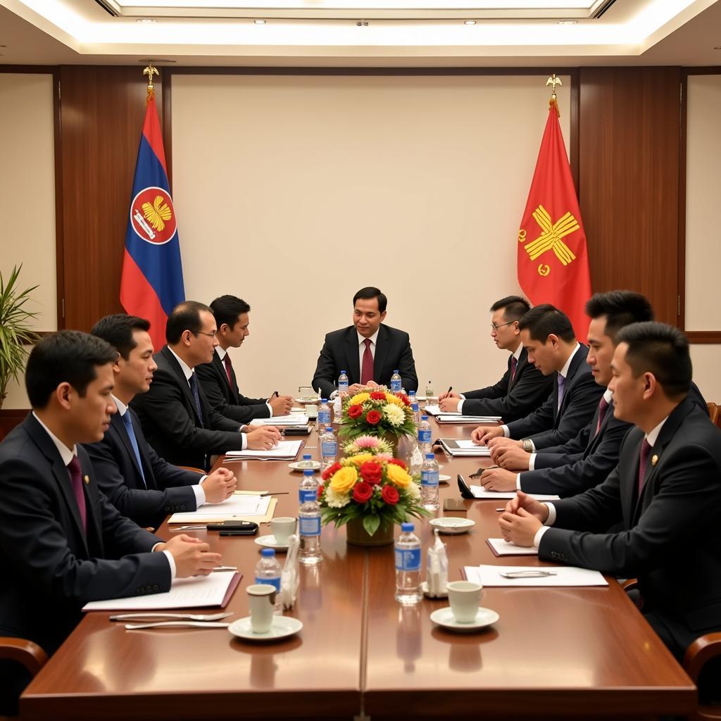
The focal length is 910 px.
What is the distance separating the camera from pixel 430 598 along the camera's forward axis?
2.31 meters

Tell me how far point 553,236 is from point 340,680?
6.22 meters

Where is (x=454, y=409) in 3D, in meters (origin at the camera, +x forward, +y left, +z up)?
(6.03, -0.62, -0.32)

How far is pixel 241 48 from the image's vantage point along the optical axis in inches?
287

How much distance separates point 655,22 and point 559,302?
227 centimetres

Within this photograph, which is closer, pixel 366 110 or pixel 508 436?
pixel 508 436

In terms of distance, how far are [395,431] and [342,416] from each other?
1.68 feet

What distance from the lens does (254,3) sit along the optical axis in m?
6.82

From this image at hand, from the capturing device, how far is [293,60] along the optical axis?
736 cm

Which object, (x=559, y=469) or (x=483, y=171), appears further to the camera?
(x=483, y=171)

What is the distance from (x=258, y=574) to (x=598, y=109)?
6390 mm

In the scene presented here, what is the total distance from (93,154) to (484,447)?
4701 mm

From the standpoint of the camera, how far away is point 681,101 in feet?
24.9

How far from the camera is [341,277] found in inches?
308

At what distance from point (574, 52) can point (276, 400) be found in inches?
147

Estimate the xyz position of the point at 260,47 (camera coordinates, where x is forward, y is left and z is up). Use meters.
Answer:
(7.27, 0.79, 2.49)

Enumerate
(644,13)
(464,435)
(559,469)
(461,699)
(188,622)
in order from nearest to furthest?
(461,699)
(188,622)
(559,469)
(464,435)
(644,13)

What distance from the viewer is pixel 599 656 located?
1.97 meters

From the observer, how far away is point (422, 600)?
2299mm

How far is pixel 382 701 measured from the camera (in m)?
1.78

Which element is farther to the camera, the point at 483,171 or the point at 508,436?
the point at 483,171

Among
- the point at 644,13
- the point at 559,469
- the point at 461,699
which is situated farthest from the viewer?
the point at 644,13

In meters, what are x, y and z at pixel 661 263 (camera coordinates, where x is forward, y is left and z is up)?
(7.73, -2.54, 0.82)
